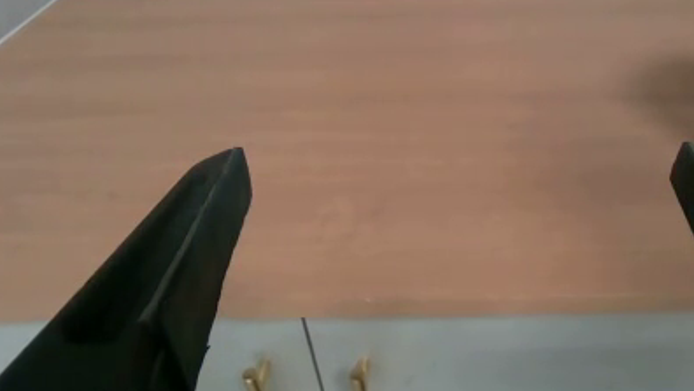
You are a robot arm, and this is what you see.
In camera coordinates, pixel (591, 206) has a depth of 417 millimetres.
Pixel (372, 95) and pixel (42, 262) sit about 318 millimetres from each other.
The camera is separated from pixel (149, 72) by 660 millimetres.
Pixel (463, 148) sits 492 millimetres from the camera.
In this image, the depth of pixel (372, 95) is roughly 577 millimetres.
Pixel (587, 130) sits 496 millimetres from the camera.
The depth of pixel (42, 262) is 438 millimetres.
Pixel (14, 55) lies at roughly 726 millimetres from the camera.
